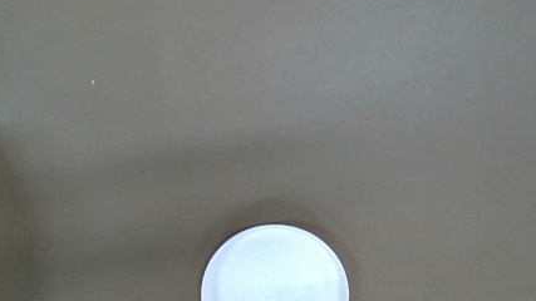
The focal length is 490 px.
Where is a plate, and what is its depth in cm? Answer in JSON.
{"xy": [274, 274], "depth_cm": 61.5}
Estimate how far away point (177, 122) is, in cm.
59.3
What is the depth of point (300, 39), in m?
0.58
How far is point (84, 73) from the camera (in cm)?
58.3
